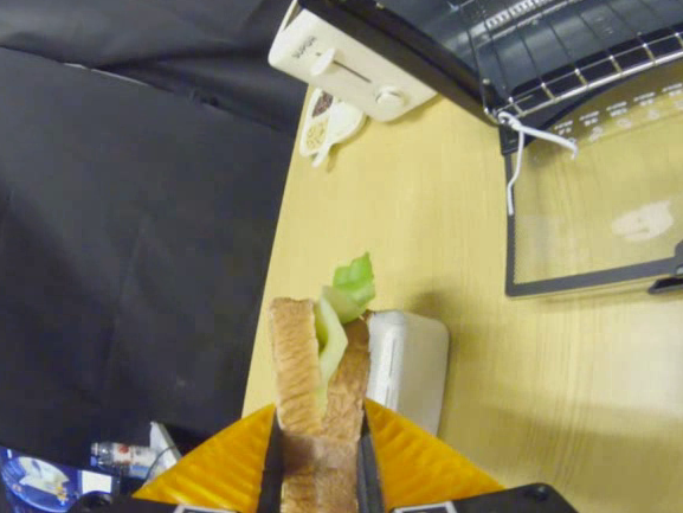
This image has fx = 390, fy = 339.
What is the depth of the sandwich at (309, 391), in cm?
13.1
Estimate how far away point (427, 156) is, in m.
0.325
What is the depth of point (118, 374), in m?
0.732
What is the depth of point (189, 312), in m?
0.809
